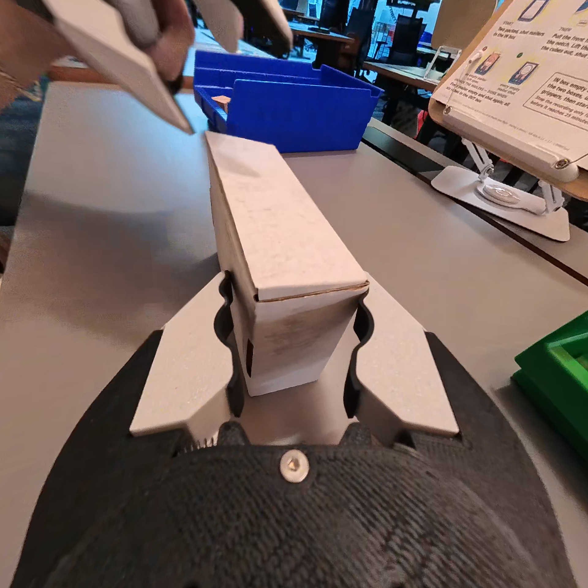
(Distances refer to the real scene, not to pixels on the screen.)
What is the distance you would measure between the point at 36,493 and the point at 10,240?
11.08 inches

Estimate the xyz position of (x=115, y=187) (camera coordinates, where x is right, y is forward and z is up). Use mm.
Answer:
(-222, 307, 133)

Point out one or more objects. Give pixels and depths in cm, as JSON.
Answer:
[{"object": "shut white mailer box", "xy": [280, 229], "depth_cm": 11.8}, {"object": "grey counter", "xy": [429, 270], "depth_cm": 29.0}]

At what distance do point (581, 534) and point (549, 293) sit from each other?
0.807 ft

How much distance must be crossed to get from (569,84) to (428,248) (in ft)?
0.824

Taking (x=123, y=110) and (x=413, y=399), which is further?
(x=123, y=110)

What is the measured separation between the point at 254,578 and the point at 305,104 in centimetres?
50.6

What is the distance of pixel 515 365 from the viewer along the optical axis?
218mm

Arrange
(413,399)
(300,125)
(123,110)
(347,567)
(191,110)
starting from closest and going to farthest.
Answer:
(347,567) < (413,399) < (300,125) < (123,110) < (191,110)

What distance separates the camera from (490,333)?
23.9cm

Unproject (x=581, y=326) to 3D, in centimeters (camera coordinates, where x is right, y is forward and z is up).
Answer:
(18.6, 16.0, -2.1)

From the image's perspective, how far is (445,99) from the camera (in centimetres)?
40.7

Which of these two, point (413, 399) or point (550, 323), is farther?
point (550, 323)

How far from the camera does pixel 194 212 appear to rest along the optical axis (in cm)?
29.9

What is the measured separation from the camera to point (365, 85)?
1.536 ft

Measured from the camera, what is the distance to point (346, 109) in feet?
1.433

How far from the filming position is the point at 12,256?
8.50 inches

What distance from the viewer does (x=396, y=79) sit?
1705 millimetres
